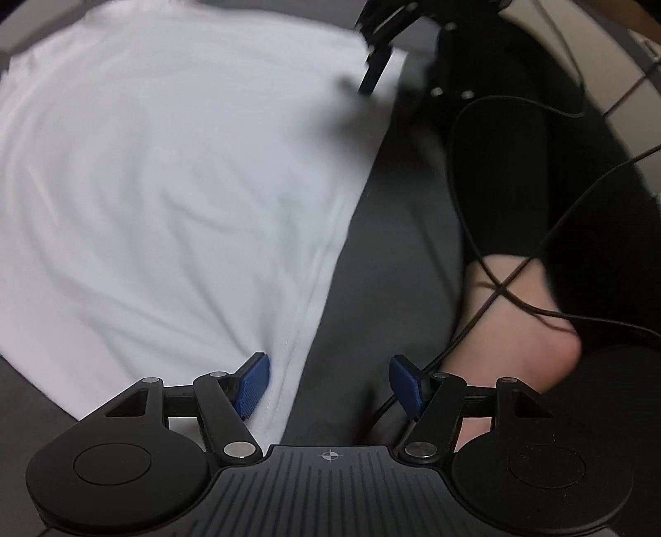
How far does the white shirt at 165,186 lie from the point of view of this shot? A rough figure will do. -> 18 cm.
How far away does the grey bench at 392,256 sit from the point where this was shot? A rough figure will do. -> 21 cm.
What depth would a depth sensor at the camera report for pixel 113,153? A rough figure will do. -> 18 cm.
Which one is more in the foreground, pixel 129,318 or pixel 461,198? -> Pixel 129,318.
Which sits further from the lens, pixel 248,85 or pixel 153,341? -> Pixel 248,85.
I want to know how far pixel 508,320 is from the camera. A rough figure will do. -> 19 cm.
